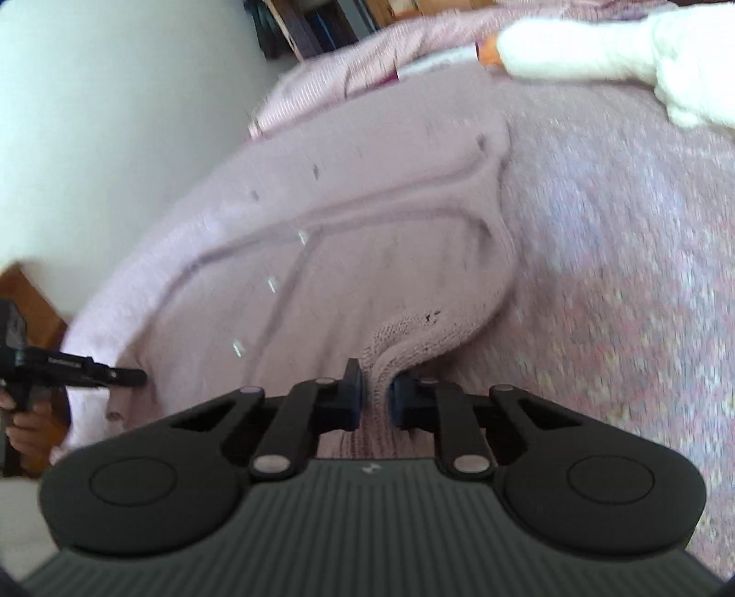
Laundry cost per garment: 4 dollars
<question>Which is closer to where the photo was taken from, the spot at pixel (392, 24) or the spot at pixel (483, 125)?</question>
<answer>the spot at pixel (483, 125)</answer>
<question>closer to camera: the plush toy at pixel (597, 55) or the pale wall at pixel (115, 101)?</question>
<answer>the plush toy</answer>
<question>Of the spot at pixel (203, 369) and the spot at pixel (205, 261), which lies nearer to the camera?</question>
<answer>the spot at pixel (203, 369)</answer>
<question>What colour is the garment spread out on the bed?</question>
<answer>Dusty pink</answer>
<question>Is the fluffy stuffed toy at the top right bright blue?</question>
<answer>No, it's white.</answer>
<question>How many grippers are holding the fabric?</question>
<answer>Two grippers are holding the fabric.</answer>
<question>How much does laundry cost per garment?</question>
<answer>4 dollars</answer>
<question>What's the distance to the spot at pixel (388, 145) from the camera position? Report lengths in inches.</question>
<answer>18.4 inches</answer>
